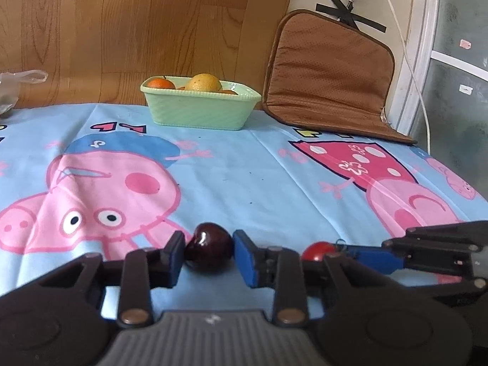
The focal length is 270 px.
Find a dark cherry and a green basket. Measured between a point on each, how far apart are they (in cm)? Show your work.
Dark cherry: pixel (209, 251), depth ≈ 14.3 cm
Green basket: pixel (181, 108), depth ≈ 34.4 cm
Difference across the image ≈ 13.7 cm
Depth difference = 34.4 − 14.3 = 20.1 cm
Distance = √(difference across the image² + depth difference²) = √(13.7² + 20.1²) = 24.3 cm
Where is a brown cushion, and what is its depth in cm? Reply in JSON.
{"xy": [329, 76], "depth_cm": 53.1}
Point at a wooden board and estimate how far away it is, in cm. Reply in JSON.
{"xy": [106, 11], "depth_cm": 38.1}
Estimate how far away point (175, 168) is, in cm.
25.5
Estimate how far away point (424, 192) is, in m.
0.28
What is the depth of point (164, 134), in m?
0.33
